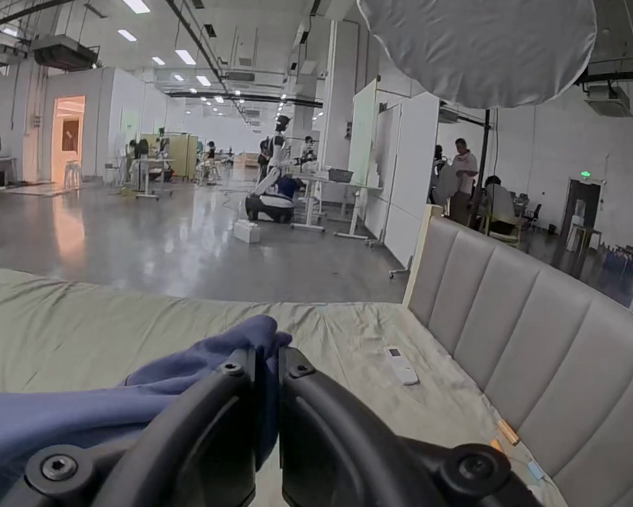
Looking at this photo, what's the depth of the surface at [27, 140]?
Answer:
399.5 cm
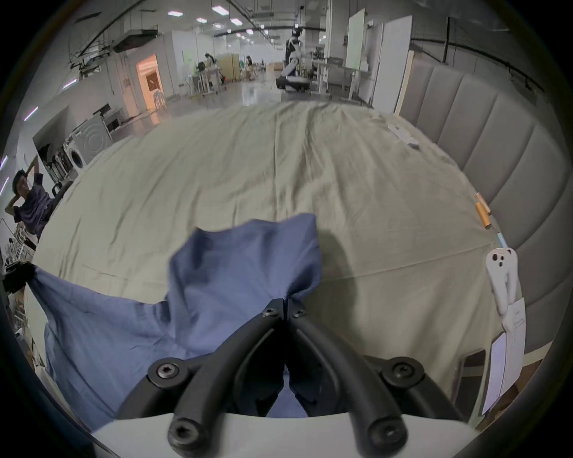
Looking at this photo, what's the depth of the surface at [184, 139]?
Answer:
39.8 cm
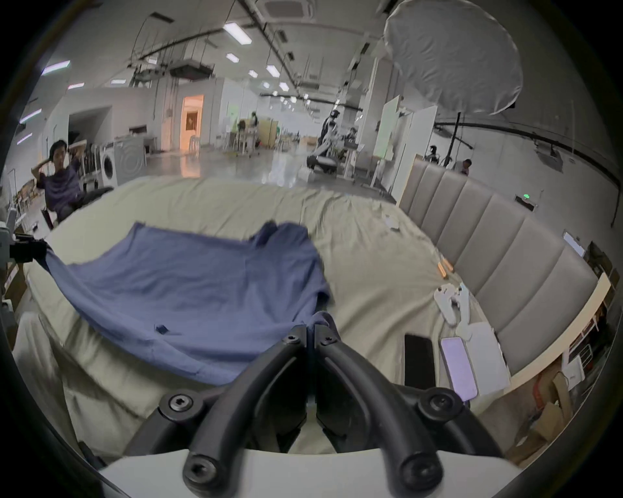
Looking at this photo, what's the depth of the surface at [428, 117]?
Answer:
186.3 cm
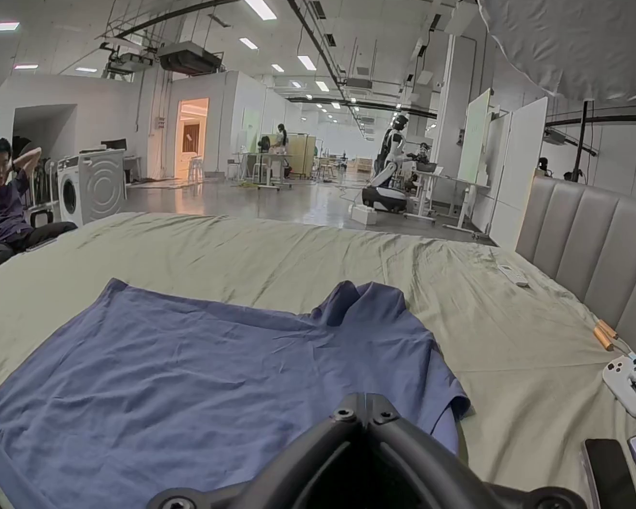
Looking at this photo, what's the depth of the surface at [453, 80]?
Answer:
464.0 cm
